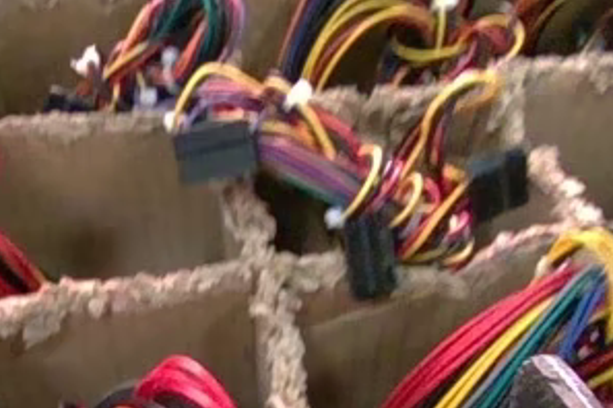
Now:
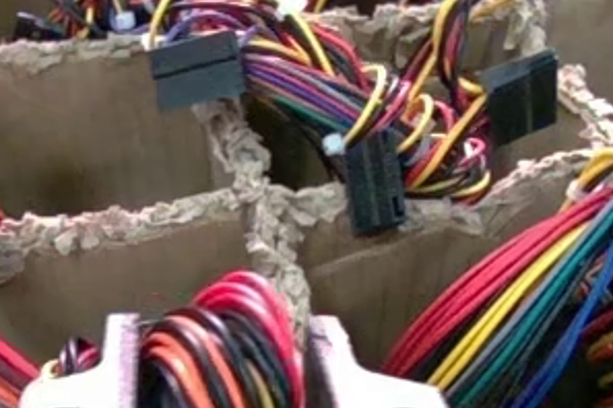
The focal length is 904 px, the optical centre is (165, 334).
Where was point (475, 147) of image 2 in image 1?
[460, 221]
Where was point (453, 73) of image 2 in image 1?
[439, 161]
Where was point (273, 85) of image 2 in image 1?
[280, 165]
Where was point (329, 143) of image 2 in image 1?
[330, 217]
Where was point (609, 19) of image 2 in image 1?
[581, 104]
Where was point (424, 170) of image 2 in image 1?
[414, 242]
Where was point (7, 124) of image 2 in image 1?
[39, 187]
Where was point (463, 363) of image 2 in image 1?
out of view
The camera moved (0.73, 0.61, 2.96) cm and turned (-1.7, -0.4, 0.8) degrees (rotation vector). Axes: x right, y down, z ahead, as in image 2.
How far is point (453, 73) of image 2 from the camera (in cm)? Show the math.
Match in image 1: (439, 161)
Lens distortion: small
With the camera's turn undone = (439, 161) rotated by (1.7, 0.4, -0.8) degrees = (445, 129)
Disparity in y = 129 − 73 = 56 px
Pixels from centre = 129 − 334 = -205 px
Depth = (focal length × move down − pixels from centre × move ahead) ÷ disparity = (904 × 0.61 − (-205) × 2.96) ÷ 56 = (551.44 − (-606.8)) ÷ 56 = 1158.24 ÷ 56 = 20.7 cm
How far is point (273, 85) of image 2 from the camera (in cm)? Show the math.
Match in image 1: (280, 165)
Lens distortion: small
With the camera's turn undone = (280, 165) rotated by (1.7, 0.4, -0.8) degrees = (285, 135)
Disparity in y = 135 − 85 = 50 px
Pixels from centre = 135 − 334 = -199 px
Depth = (focal length × move down − pixels from centre × move ahead) ÷ disparity = (904 × 0.61 − (-199) × 2.96) ÷ 50 = (551.44 − (-589.04)) ÷ 50 = 1140.48 ÷ 50 = 22.8 cm
